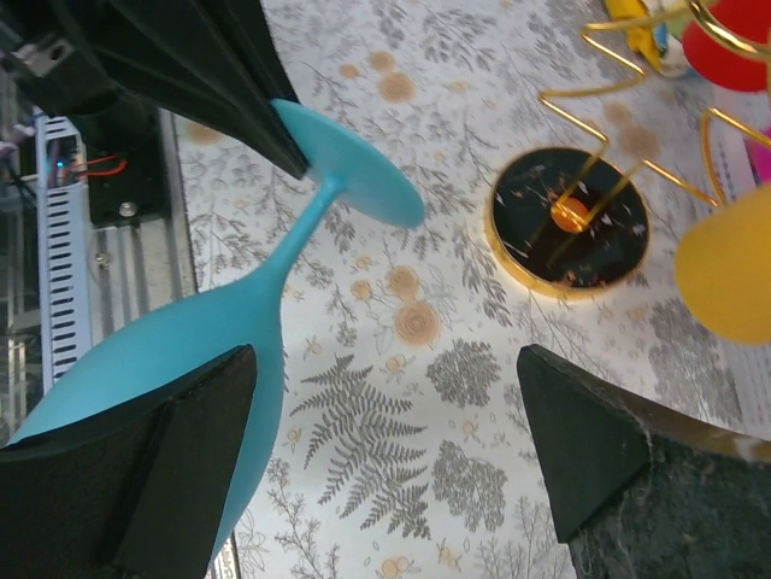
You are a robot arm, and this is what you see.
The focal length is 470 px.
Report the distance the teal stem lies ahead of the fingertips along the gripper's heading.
about 4.2 cm

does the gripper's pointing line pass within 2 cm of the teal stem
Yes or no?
no

